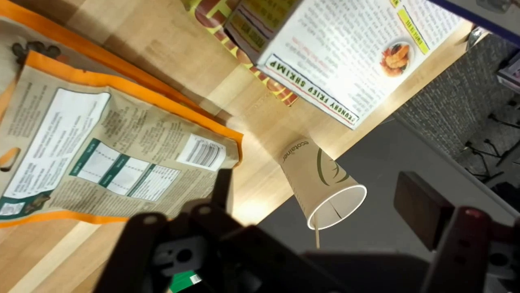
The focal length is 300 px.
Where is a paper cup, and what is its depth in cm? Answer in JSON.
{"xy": [315, 172], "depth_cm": 38.9}
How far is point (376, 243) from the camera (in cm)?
136.0
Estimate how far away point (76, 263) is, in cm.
39.7
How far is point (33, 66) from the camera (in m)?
0.184
